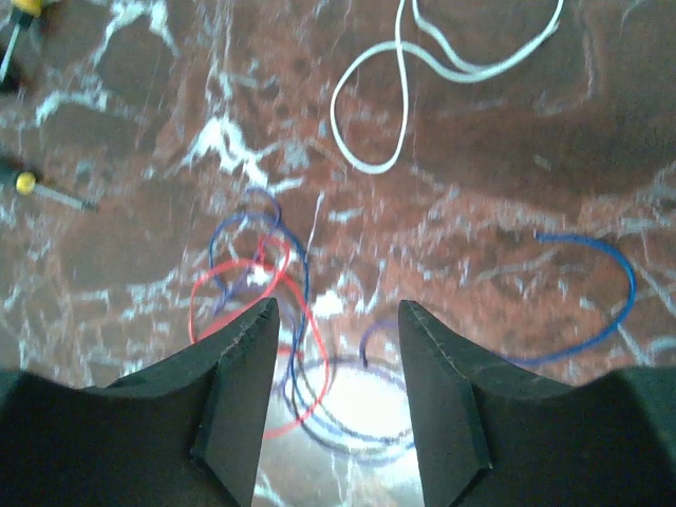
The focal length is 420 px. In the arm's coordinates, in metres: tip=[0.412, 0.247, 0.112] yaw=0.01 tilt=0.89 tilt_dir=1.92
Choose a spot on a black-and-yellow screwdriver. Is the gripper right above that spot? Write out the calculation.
Black-and-yellow screwdriver: at (22, 180)
Going straight down, the gripper lands at: (396, 278)
Error right in the picture ~ -0.311 m
Error up in the picture ~ 0.071 m
Picture right, in the arm's axes = (cos(yaw), sin(yaw)) = (cos(0.01), sin(0.01)) = (1.000, 0.010)
Picture up, in the arm's axes = (-sin(yaw), cos(yaw)) = (-0.010, 1.000)
Move = error right * picture right + error up * picture up = -0.311 * (1.000, 0.010) + 0.071 * (-0.010, 1.000) = (-0.312, 0.068) m
Target = tip + move = (0.412, 0.247) + (-0.312, 0.068) = (0.100, 0.315) m
Length of the move = sqrt((-0.312)**2 + 0.068**2) = 0.319 m
Lined up (within 0.02 m)? 0.319 >= 0.02, so no
